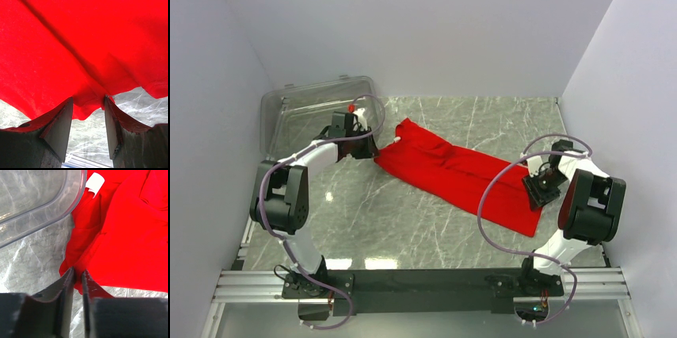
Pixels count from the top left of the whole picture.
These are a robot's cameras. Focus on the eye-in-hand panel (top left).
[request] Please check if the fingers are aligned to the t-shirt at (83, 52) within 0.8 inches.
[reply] no
